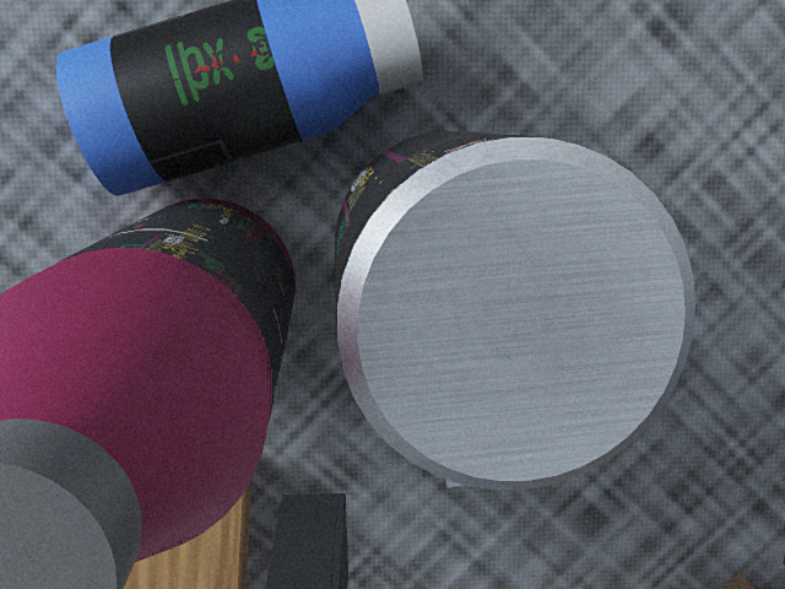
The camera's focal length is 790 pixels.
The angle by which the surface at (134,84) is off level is 14°.
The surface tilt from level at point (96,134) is 11°.
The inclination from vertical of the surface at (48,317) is 24°.
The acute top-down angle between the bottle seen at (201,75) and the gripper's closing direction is 16°.
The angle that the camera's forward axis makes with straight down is 13°.
